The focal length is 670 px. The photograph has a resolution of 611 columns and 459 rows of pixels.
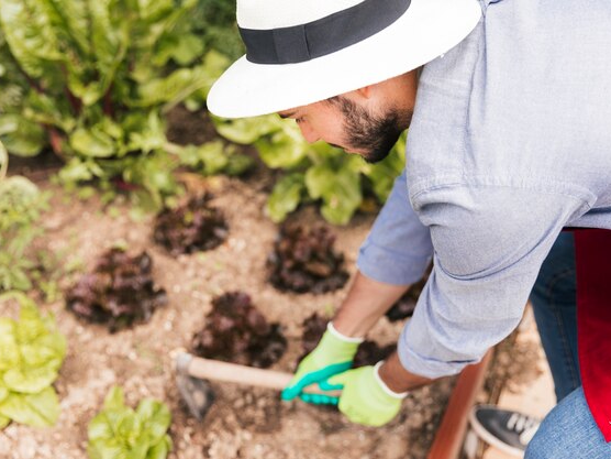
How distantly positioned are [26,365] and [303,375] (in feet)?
3.03

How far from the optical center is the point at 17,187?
2.77m

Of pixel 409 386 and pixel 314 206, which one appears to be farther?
pixel 314 206

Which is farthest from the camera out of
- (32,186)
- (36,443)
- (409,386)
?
(32,186)

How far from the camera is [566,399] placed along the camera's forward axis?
67.0 inches

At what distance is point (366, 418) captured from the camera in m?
2.04

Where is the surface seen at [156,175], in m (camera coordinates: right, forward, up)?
(-0.64, 2.92, 0.23)

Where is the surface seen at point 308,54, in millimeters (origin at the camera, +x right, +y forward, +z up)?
(5, 1328, 344)

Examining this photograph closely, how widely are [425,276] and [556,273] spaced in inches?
29.4

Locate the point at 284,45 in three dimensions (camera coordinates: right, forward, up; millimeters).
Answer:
(-42, 1334, 363)

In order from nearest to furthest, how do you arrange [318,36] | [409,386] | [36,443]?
[318,36], [409,386], [36,443]

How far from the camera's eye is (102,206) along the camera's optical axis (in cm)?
307

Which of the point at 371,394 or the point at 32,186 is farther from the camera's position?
the point at 32,186

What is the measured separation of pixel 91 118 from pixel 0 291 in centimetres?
82

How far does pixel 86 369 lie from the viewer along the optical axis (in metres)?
2.51

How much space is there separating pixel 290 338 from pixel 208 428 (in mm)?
471

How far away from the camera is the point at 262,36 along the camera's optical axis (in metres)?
1.36

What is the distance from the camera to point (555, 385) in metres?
2.17

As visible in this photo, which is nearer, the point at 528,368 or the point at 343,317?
the point at 343,317

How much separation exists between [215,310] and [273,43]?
142cm

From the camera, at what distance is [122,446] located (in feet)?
6.88

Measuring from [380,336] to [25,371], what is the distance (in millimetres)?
1277

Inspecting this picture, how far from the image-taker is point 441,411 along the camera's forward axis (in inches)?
96.2
